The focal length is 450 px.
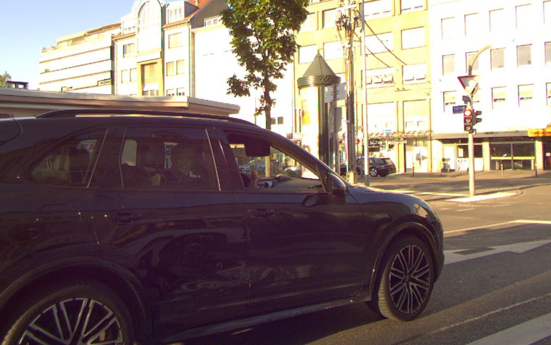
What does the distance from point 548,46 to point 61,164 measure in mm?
45298

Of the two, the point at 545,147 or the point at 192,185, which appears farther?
the point at 545,147

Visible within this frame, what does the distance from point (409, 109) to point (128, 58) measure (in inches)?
1432

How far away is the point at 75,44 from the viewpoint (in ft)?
204

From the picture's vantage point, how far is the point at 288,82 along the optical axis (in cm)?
4680

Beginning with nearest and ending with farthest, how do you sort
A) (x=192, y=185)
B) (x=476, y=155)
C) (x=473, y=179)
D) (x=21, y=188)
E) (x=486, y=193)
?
(x=21, y=188), (x=192, y=185), (x=486, y=193), (x=473, y=179), (x=476, y=155)

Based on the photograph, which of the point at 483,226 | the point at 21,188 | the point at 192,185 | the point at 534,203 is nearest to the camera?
the point at 21,188

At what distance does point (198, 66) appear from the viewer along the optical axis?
52347 millimetres

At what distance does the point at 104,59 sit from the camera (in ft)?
194

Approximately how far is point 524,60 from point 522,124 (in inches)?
336

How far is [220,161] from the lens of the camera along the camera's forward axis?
4848mm

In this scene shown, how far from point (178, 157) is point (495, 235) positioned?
23.3ft

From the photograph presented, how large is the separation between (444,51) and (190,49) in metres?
28.1

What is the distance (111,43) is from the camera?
5906cm

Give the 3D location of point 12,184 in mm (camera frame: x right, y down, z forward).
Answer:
(-1429, 69, 2287)

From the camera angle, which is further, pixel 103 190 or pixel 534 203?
pixel 534 203

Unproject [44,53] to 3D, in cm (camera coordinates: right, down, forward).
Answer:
(-3668, -1797, 6584)

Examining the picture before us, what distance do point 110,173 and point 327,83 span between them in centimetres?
1207

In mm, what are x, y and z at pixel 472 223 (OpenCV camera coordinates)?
(3983, 989, 9786)

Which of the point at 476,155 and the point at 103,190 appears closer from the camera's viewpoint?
the point at 103,190

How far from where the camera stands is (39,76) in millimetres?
66502

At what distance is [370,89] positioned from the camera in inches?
1695

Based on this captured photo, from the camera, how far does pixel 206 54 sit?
51.7m
